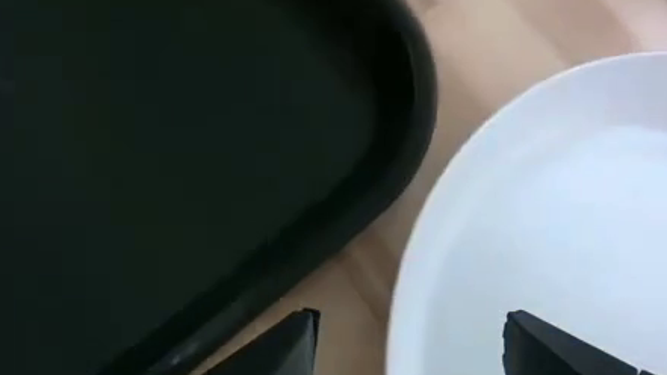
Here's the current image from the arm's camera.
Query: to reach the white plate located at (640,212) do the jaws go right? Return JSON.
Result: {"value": true}
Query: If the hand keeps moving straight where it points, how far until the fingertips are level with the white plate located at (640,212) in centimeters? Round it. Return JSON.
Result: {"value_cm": 11}
